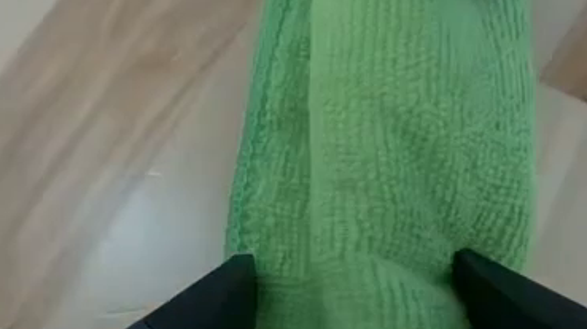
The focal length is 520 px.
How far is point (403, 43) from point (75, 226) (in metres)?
0.08

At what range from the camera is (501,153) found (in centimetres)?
10.7

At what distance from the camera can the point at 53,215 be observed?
0.12m

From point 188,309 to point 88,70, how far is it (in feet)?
0.23

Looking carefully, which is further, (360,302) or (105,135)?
(105,135)

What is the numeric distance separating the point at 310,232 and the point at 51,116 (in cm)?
6.6

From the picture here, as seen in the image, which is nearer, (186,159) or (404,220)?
(404,220)

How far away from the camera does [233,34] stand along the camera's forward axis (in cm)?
12.7

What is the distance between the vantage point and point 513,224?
10.5 centimetres

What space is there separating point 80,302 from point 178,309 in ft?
0.15

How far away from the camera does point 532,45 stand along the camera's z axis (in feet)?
0.41

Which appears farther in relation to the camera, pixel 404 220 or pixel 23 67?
pixel 23 67

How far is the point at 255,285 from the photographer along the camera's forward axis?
103 mm

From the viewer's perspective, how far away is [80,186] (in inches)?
4.59

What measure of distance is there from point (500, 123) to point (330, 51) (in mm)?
39

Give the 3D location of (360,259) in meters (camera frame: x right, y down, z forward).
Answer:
(0.012, 0.018, 0.095)

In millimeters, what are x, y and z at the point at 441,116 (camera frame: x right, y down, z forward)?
(29, -9, 102)

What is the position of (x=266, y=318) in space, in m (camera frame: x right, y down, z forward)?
(-0.005, 0.030, 0.100)

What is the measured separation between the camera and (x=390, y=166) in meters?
0.10

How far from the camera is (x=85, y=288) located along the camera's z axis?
11.2cm

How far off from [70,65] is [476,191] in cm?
9.6
